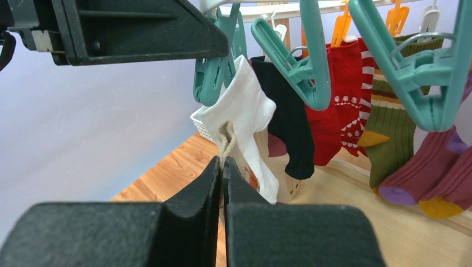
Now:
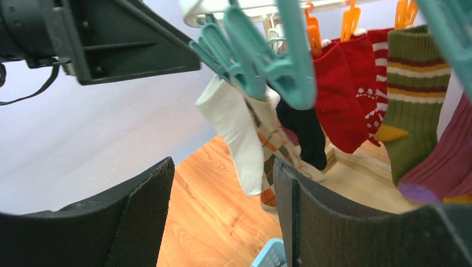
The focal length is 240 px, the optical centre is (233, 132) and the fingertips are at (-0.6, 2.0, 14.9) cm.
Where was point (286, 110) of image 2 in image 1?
[278, 118]
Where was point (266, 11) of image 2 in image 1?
[266, 10]
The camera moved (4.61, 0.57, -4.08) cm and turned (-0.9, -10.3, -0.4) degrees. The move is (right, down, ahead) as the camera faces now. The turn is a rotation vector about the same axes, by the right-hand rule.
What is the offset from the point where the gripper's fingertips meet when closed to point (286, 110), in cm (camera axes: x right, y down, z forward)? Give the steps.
In image 1: (278, 118)
Lens distortion: small
Corrected for the turn = (278, 118) rotated by (0.9, 10.3, 0.4) degrees = (325, 114)
Disparity in x = 325 − 286 = 39 px
Pixels from centre = 325 − 233 = 92 px
Depth = (focal length × move right − pixels from centre × move ahead) / disparity = (240 × 4.61 − 92 × (-4.08)) / 39 = (1106.4 − (-375.36)) / 39 = 1481.76 / 39 = 38.0 cm
Right of the camera ≈ 8.4 cm
Down from the camera ≈ -3.3 cm
From the fingertips = (right, down, depth) − fingertips = (8.4, -3.3, 38.0) − (-0.6, 2.0, 14.9) = (9.0, -5.3, 23.1) cm
Between the fingers? no
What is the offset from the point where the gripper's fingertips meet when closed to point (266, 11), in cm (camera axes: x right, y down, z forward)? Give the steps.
In image 1: (266, 10)
Lens distortion: small
Corrected for the turn = (266, 10) rotated by (0.9, 10.3, 0.4) degrees = (313, 0)
Disparity in x = 313 − 266 = 47 px
Pixels from centre = 313 − 233 = 80 px
Depth = (focal length × move right − pixels from centre × move ahead) / disparity = (240 × 4.61 − 80 × (-4.08)) / 47 = (1106.4 − (-326.4)) / 47 = 1432.8 / 47 = 30.5 cm
Right of the camera = (x − centre x) × depth / focal length = (266 − 233) × 30.5 / 240 = 4.2 cm
Down from the camera = (y − centre y) × depth / focal length = (11 − 132) × 30.5 / 240 = -15.4 cm
From the fingertips = (right, down, depth) − fingertips = (4.2, -15.4, 30.5) − (-0.6, 2.0, 14.9) = (4.8, -17.4, 15.6) cm
Between the fingers? no
